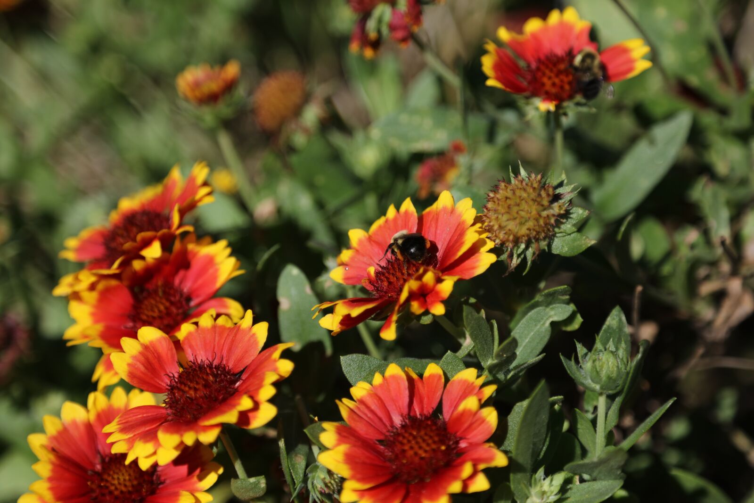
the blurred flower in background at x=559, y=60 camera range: 33 cm.
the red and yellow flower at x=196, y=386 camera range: 28 cm.
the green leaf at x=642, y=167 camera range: 38 cm.
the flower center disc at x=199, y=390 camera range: 28 cm.
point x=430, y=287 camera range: 27 cm.
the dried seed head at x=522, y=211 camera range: 28 cm.
